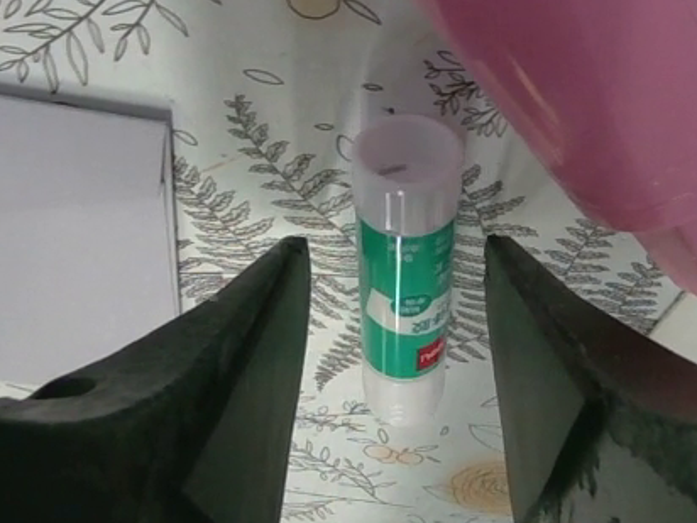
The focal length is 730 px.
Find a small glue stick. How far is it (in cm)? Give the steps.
Pixel: (410, 144)
Endpoints: (359, 269), (450, 269)
Apparent span = 450 - 359 = 91 px
Physical span ≈ 1.7 cm
Distance from the camera = focal length × physical span / apparent span = 730 × 1.7 / 91 = 13.6 cm
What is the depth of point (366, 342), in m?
0.16
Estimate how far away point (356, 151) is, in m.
0.13
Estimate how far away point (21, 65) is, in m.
0.13
